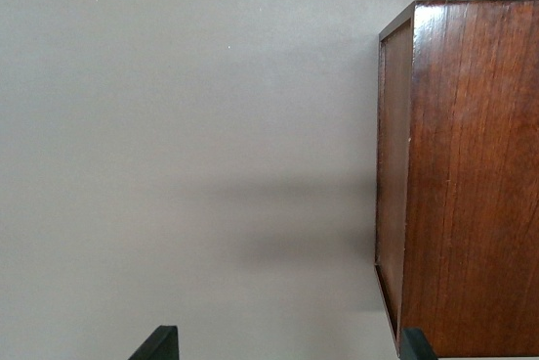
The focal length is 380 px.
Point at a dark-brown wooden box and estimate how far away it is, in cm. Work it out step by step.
Location: (500, 215)
Edges: (499, 0), (499, 355)
Size in the image = 355 - 0 = 355 px
Actual size ≈ 34.1 cm
Distance = focal length × actual size / size in the image = 380 × 34.1 / 355 = 36.5 cm
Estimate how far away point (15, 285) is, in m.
0.620
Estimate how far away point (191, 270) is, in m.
0.608
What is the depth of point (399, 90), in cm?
37.4
